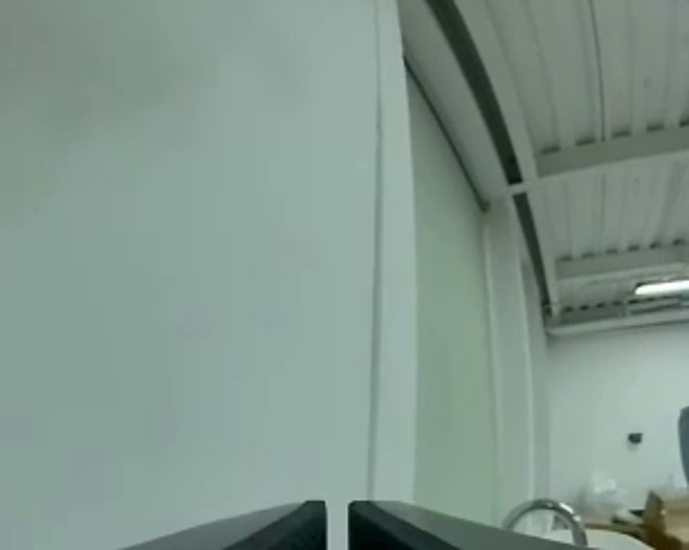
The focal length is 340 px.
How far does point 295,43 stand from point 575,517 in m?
0.732

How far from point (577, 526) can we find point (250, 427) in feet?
1.841

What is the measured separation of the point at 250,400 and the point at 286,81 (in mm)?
262

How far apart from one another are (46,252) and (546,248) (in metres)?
3.318

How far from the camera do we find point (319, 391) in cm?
22.8

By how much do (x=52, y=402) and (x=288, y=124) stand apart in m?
0.251

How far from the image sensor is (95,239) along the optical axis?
0.427 feet

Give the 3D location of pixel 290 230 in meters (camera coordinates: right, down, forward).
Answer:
(-0.038, -0.033, 0.244)

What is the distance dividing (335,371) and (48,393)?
0.187 meters

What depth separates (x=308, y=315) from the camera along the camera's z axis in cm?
23.8

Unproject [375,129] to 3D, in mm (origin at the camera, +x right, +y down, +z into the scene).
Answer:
(40, -183, 419)

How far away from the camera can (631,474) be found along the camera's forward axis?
292.8 centimetres

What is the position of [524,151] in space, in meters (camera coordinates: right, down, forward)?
(1.040, -0.745, 1.870)

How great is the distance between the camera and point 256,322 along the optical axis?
0.197 meters

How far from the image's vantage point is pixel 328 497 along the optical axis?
208 millimetres

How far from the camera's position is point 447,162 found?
155.4cm

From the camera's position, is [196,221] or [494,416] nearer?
[196,221]

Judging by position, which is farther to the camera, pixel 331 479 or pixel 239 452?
pixel 331 479

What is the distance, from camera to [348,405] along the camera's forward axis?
0.252 metres

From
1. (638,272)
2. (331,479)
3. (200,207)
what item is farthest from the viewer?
(638,272)

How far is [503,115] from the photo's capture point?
1656 mm

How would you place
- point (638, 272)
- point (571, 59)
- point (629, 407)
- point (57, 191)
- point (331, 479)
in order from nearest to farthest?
point (57, 191) < point (331, 479) < point (571, 59) < point (638, 272) < point (629, 407)

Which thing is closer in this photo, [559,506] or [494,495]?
[559,506]
